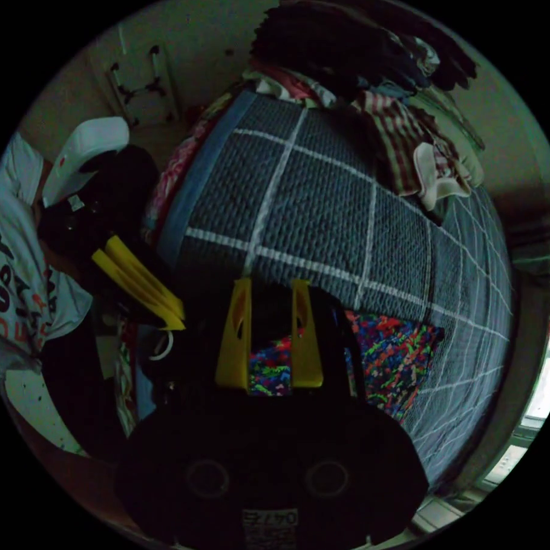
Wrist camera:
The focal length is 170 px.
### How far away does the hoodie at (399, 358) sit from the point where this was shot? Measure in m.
0.287 metres

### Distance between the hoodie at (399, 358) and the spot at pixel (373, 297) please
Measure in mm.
163 millimetres

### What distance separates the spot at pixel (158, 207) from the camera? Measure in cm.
26.4 centimetres

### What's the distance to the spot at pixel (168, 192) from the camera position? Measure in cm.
26.5 centimetres

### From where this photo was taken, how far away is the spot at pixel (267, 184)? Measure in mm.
279 millimetres

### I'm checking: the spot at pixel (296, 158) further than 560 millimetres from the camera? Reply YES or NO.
NO

